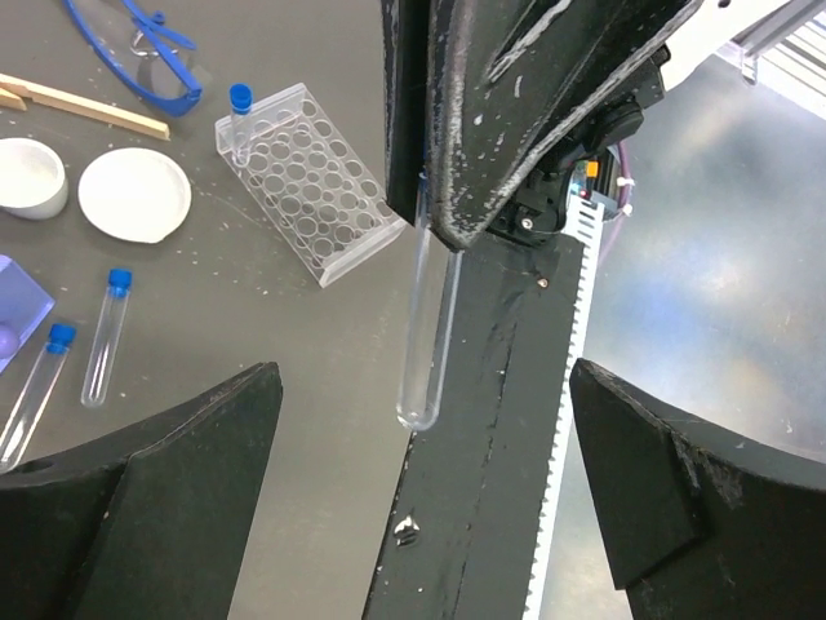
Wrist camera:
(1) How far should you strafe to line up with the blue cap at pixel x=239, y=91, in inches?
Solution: Left: 4.4 in
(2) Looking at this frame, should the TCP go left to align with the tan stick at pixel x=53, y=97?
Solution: Yes
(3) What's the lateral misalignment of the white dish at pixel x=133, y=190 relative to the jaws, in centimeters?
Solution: Left: 19.5 cm
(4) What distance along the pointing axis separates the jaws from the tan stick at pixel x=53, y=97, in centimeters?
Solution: 24.3 cm
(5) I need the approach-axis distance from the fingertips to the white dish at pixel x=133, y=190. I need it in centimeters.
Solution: 19.5 cm
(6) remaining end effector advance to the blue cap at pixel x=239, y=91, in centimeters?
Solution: 21.5 cm
